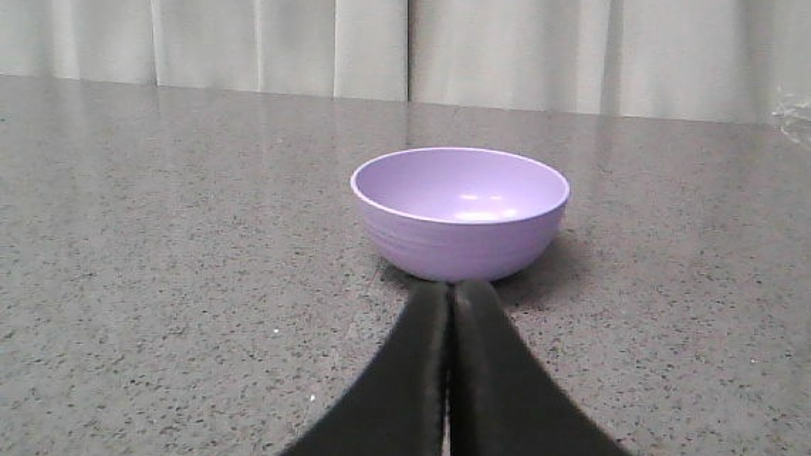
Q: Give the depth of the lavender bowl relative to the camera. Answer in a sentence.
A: The lavender bowl appears at a camera distance of 369 millimeters.
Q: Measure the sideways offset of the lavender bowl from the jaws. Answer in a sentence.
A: To be in line with the lavender bowl, the fingertips should slide 6 millimeters to the left.
